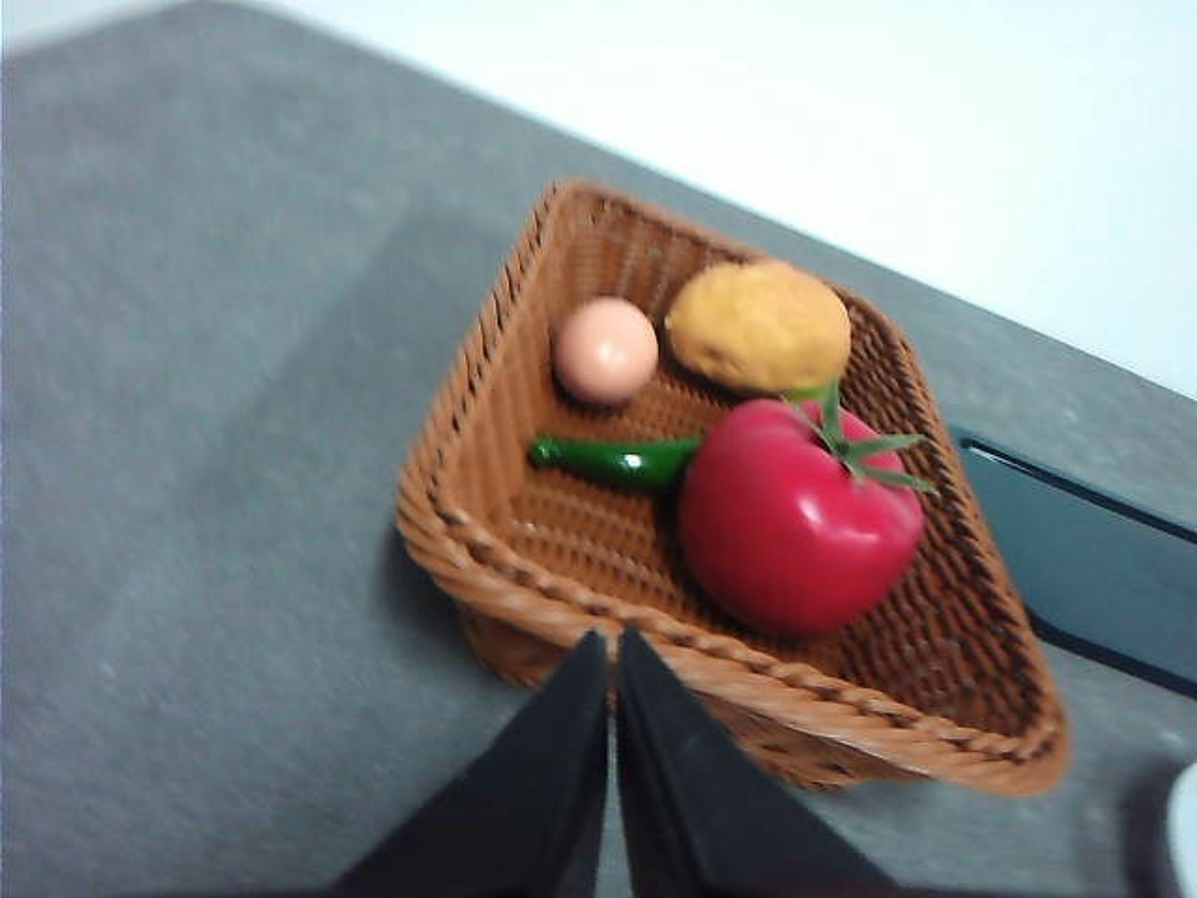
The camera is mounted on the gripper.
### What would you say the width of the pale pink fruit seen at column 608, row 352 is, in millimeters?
45 millimeters

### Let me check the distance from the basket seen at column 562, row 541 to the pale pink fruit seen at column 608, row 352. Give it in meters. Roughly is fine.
0.09 meters

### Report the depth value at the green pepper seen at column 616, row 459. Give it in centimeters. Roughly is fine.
32 centimeters

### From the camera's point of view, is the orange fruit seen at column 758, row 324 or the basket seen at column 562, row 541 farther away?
the orange fruit

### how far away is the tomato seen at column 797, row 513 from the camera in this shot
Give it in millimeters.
253 millimeters

